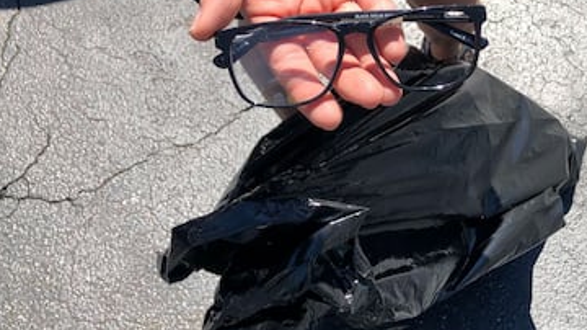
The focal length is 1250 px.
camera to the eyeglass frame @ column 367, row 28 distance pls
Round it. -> The camera is 69 cm from the eyeglass frame @ column 367, row 28.
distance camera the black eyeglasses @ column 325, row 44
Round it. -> About 68 cm.
